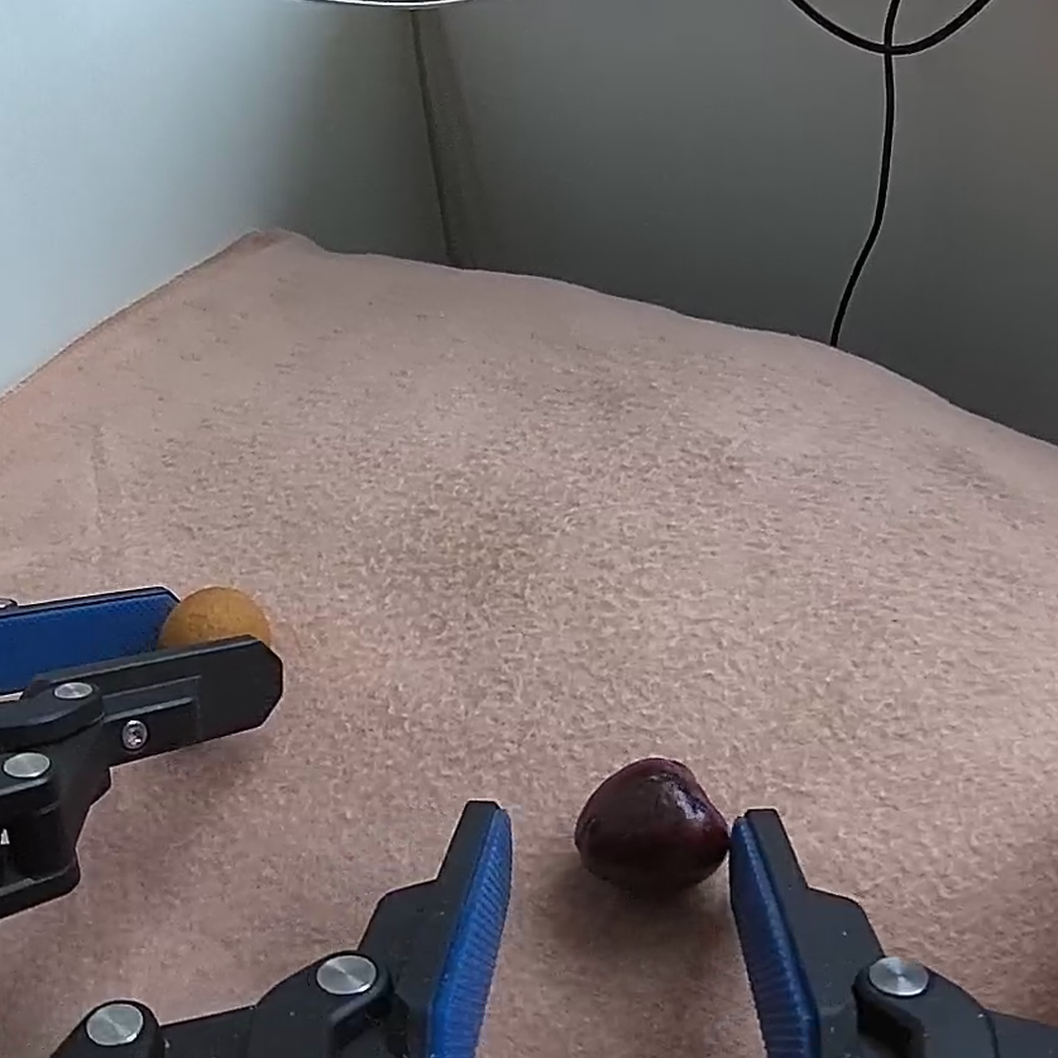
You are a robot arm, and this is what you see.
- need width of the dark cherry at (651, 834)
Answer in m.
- Approx. 0.022 meters.
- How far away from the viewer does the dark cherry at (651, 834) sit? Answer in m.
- Approx. 0.120 meters.
